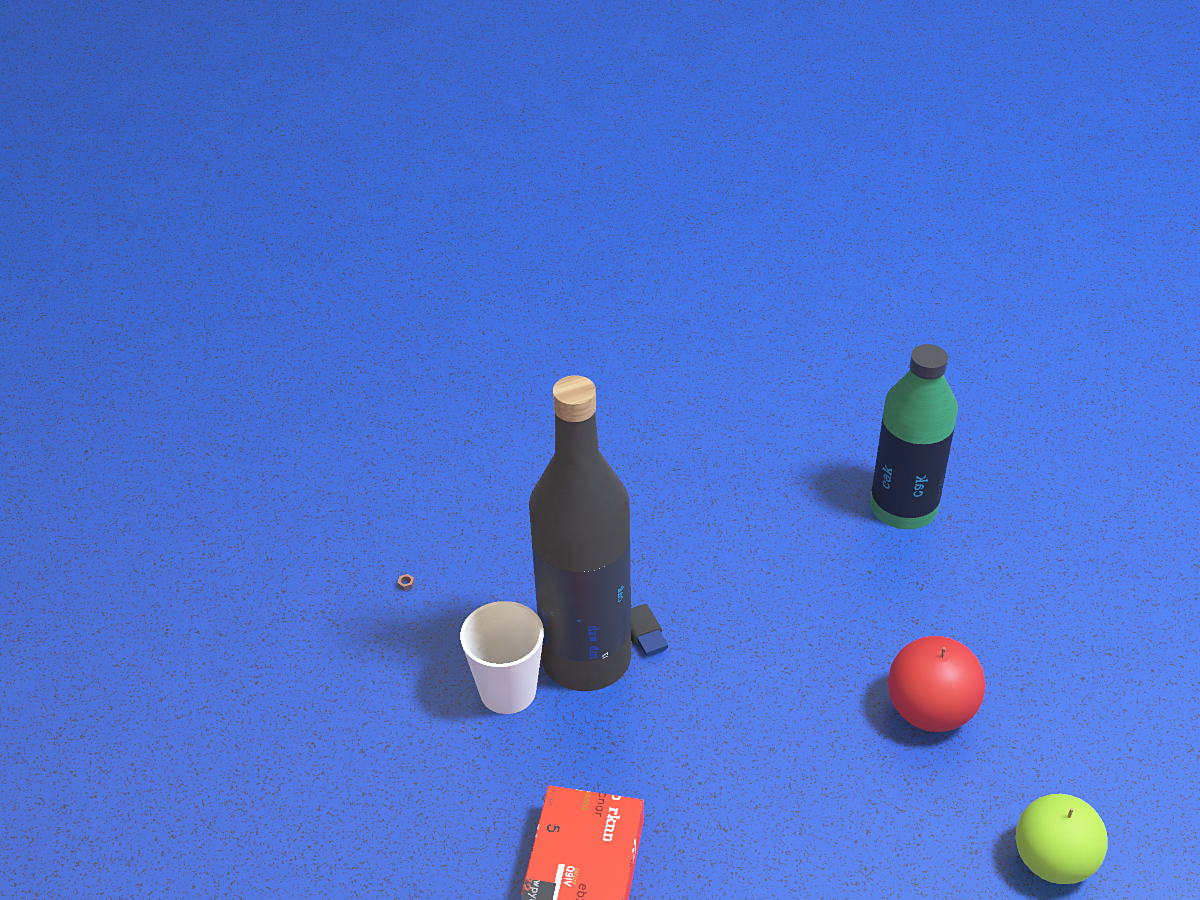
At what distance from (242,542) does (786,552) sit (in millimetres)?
488

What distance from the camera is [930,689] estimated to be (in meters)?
1.187

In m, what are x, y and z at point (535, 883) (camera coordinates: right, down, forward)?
(-0.046, 0.312, 1.110)

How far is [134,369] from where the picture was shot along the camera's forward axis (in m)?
1.562

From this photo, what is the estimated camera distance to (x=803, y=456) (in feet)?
4.769

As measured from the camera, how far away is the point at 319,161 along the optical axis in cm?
181.7

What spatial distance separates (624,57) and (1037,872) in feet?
3.961

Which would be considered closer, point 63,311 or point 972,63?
point 63,311

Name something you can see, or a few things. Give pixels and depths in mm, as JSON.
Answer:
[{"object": "plug", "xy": [647, 630], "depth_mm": 1295}, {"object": "cup", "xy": [502, 644], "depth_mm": 1263}]

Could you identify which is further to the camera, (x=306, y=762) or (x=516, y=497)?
(x=516, y=497)

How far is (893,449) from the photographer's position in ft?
4.357

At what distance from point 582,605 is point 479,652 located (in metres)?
0.114

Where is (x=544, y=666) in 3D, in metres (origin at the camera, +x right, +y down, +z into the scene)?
(-0.046, 0.179, 1.278)

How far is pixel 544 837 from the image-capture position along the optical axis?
113.6 centimetres

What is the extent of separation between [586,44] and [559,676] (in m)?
1.018

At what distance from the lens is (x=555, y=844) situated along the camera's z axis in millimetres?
1132

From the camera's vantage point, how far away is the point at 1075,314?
1591mm
